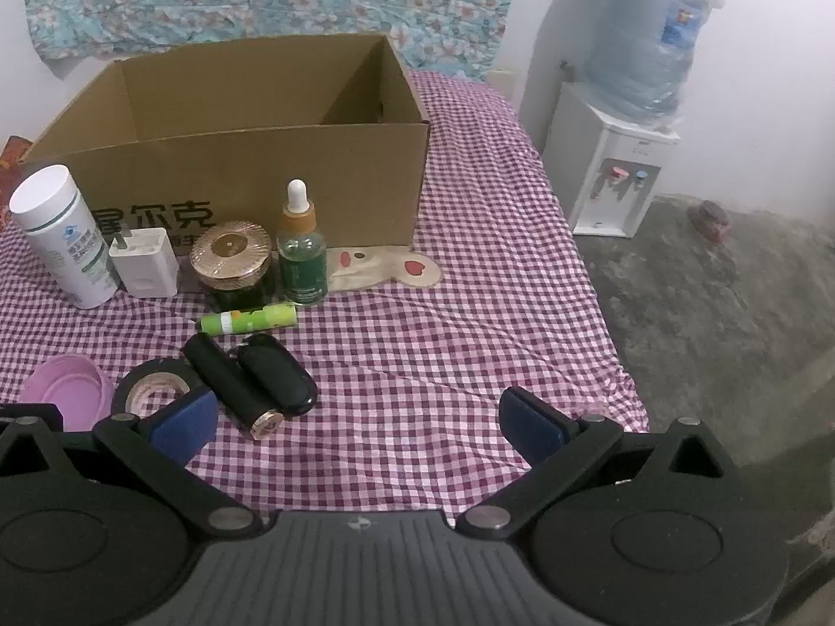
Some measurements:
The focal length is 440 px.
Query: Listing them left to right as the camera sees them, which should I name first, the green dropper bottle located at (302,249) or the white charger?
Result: The white charger
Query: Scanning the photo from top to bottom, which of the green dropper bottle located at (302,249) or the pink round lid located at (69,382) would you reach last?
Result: The pink round lid
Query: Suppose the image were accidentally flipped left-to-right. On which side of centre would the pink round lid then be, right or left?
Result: Right
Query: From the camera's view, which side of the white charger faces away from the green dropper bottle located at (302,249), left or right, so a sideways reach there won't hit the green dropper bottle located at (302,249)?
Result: Left
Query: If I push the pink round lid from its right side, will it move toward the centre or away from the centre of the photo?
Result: Away from the centre
